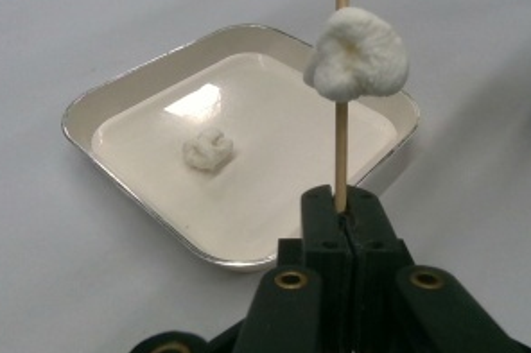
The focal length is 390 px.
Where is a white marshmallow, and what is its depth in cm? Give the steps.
Location: (357, 65)
Edges: (341, 100), (382, 20)
Size in pixels = √((382 − 341)² + (100 − 20)²) = 90 px
Real size ≈ 1.9 cm
Depth = focal length × real size / size in pixels = 390 × 1.9 / 90 = 8.2 cm
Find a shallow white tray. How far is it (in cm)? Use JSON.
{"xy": [225, 85], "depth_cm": 25.0}
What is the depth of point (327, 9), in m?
0.33
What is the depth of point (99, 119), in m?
0.22
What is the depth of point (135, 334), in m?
0.15
